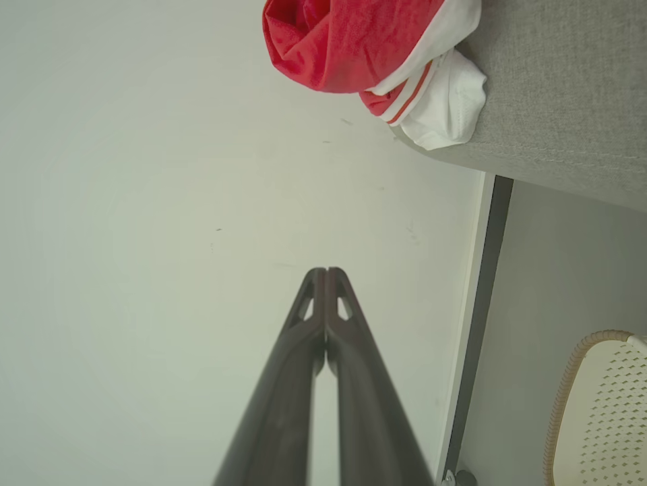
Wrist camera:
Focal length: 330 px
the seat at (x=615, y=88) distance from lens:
12.6 centimetres
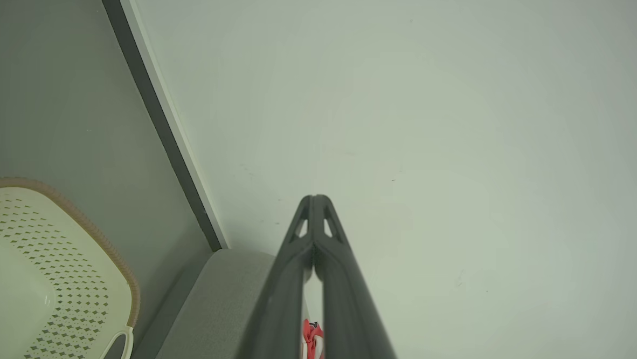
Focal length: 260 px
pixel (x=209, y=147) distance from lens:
63.7 centimetres
